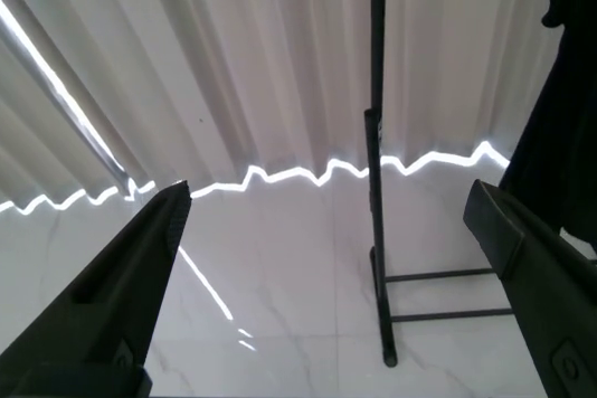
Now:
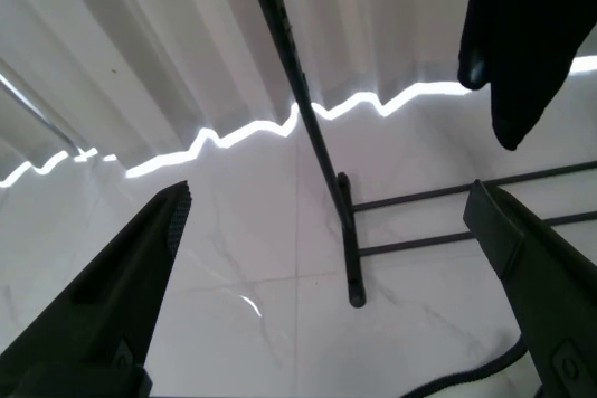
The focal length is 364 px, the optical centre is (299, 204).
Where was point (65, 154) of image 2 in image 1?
[116, 190]
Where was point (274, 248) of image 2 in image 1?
[316, 306]
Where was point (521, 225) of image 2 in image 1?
on the gripper
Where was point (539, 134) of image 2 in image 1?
hidden
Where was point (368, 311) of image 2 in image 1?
[399, 371]
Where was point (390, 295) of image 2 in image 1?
[417, 359]
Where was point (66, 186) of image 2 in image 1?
[119, 222]
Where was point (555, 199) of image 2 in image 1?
hidden
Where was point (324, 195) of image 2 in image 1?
[361, 262]
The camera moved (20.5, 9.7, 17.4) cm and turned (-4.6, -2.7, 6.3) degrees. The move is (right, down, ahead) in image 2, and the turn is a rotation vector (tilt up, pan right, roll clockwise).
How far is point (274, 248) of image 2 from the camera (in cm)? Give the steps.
Same point in image 1: (316, 306)
Lens distortion: small
Without the rotation = (316, 306) rotated by (4.6, 2.7, -6.3) degrees = (342, 272)
Parallax in x = 342 - 274 = 68 px
Pixels from centre = 342 - 299 = 43 px
Depth = (focal length * move right - pixels from centre * move ahead) / parallax = (364 * 20.5 - 43 * 17.4) / 68 = (7462 - 748.2) / 68 = 6713.8 / 68 = 98.7 cm
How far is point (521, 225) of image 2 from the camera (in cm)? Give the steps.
Same point in image 1: it moves with the camera, so can't triangulate
Depth by eye ≈ 17.0 cm
